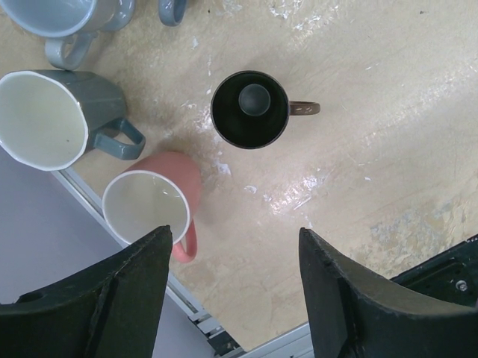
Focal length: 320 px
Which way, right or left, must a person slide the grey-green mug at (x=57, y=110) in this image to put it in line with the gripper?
right
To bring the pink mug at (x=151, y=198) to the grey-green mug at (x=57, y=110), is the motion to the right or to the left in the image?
left
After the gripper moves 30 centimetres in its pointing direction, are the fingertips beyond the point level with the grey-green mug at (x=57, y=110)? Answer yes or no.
yes
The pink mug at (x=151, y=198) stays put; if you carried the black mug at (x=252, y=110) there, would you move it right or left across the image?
left
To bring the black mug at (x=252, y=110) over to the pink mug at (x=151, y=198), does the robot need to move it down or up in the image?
down
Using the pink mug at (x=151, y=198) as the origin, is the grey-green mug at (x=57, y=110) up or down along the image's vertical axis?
up
